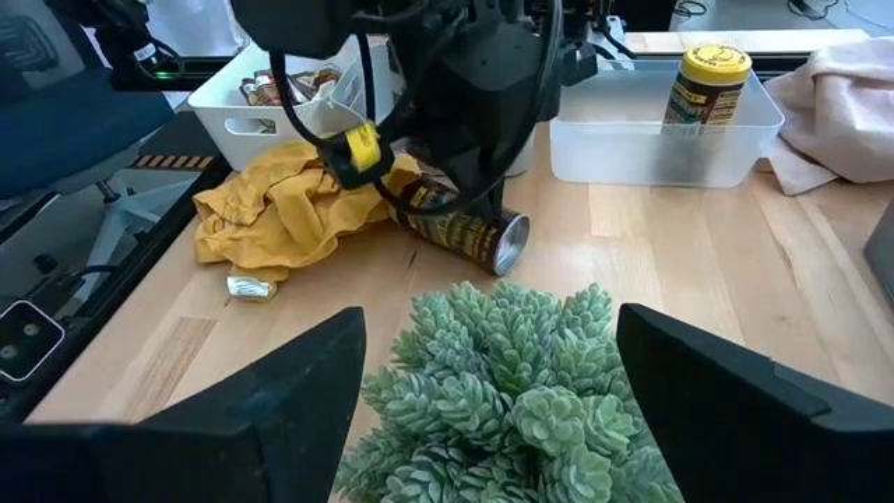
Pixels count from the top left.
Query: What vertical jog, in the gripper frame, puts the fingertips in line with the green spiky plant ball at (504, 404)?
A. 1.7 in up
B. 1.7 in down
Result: B. 1.7 in down
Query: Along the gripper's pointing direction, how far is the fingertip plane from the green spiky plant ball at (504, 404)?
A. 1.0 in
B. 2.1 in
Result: A. 1.0 in
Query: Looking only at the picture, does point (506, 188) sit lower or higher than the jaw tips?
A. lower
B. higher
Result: B. higher
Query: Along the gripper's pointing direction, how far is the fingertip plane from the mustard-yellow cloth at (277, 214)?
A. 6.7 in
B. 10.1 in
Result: B. 10.1 in
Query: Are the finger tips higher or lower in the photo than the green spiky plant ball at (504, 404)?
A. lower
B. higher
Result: B. higher
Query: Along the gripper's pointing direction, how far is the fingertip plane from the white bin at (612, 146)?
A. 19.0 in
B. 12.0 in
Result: B. 12.0 in
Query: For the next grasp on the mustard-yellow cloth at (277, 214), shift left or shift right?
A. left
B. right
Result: A. left
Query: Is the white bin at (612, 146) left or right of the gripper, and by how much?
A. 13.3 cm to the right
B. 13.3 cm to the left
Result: A. 13.3 cm to the right
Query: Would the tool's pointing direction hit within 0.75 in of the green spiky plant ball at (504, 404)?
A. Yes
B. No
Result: B. No
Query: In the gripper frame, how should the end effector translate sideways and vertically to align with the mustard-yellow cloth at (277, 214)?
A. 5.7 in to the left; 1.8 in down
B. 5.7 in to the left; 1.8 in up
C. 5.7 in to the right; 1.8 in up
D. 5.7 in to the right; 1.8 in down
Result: A. 5.7 in to the left; 1.8 in down
